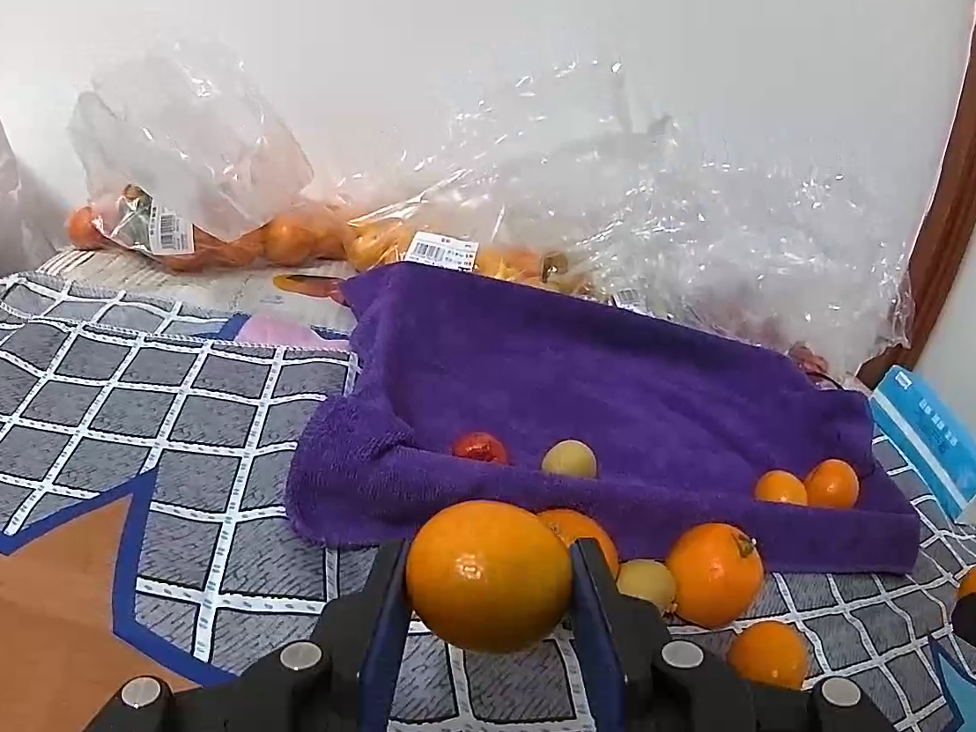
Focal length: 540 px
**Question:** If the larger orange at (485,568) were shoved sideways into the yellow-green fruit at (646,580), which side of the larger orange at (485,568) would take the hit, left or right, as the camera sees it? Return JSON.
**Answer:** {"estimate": "right"}

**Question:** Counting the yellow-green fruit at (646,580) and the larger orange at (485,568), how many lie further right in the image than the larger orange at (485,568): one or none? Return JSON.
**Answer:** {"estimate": "one"}

